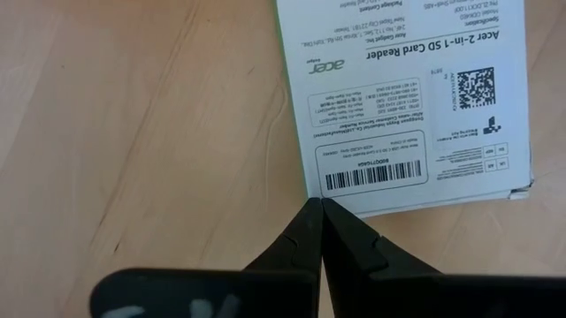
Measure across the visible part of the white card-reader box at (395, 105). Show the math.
Physical size: about 8.5 cm
Edges: (293, 110), (527, 99)
Size in pixels = sqrt((527 - 293)^2 + (110 - 99)^2) = 234 px
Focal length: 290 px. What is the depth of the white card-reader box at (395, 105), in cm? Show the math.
Distance = focal length * physical size / size in pixels = 290 * 8.5 / 234 = 10.5 cm
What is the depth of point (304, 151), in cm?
10.9
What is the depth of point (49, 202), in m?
0.120
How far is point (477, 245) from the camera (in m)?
0.124
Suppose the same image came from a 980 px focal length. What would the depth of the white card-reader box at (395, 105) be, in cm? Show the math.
Distance = focal length * physical size / size in pixels = 980 * 8.5 / 234 = 35.6 cm
